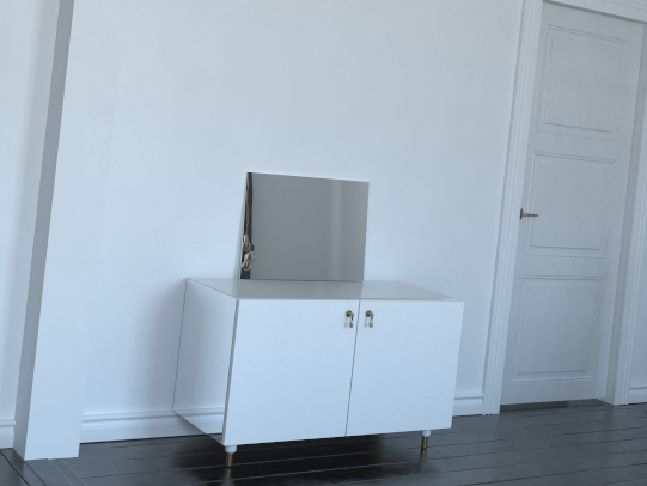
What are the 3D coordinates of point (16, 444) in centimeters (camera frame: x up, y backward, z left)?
(-83, -459, 128)

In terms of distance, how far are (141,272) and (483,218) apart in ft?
6.49

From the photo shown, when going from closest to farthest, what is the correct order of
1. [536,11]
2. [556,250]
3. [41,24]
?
[41,24] < [536,11] < [556,250]

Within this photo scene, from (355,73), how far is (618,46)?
195 cm

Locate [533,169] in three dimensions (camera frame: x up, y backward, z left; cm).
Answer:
(42, -603, -122)

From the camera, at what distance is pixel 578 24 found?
6049 mm

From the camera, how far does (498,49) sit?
570 centimetres

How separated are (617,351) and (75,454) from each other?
3.42 meters

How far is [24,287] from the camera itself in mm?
4572

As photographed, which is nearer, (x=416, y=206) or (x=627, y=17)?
(x=416, y=206)

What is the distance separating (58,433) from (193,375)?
2.05 ft

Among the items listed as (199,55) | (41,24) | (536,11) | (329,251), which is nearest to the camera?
(41,24)

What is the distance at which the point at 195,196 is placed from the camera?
4.91 meters

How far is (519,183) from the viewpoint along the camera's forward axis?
19.3 ft

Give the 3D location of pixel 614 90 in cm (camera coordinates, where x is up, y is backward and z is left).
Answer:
(92, -626, -177)

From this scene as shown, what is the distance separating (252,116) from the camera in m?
5.00

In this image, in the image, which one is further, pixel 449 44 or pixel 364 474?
pixel 449 44

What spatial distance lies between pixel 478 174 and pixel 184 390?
200 cm

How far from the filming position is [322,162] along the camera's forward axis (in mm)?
5231

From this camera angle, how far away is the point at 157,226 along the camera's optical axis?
4.84m

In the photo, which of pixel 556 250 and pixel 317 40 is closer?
pixel 317 40

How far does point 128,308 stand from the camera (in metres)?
4.82

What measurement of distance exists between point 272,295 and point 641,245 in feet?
12.1
